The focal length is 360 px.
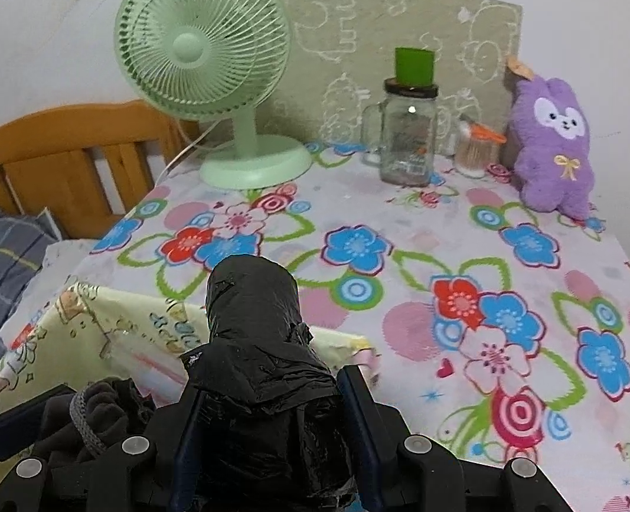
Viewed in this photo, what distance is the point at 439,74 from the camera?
511 mm

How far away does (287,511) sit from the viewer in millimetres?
82

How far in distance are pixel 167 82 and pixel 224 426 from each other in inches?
16.03

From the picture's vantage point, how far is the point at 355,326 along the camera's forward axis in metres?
0.30

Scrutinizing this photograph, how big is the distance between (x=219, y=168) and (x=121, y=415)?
0.46 meters

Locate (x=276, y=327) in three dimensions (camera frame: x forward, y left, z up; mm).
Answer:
(106, 11, -21)

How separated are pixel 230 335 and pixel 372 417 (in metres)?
0.04

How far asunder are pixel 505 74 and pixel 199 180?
521 mm

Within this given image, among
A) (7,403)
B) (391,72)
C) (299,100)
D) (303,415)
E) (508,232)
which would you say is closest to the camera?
(303,415)

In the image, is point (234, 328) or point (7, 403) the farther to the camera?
point (7, 403)

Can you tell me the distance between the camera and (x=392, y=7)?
1.503ft

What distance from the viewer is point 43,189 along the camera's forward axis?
30.67 inches

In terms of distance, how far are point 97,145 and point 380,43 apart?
60.7 cm

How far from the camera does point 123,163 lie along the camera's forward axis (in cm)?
69.1

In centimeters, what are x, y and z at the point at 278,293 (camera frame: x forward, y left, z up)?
(12.0, 1.2, -1.2)

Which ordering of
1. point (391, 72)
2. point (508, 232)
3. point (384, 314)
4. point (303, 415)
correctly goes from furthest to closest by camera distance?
point (391, 72) > point (508, 232) > point (384, 314) > point (303, 415)

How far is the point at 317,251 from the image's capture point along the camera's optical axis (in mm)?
382

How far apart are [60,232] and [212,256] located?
0.75 m

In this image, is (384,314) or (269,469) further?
(384,314)

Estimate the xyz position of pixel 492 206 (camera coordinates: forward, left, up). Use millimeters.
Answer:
(456, -244, 71)

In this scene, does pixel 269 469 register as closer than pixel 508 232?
Yes

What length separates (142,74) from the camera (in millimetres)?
368

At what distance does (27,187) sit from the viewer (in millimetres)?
792
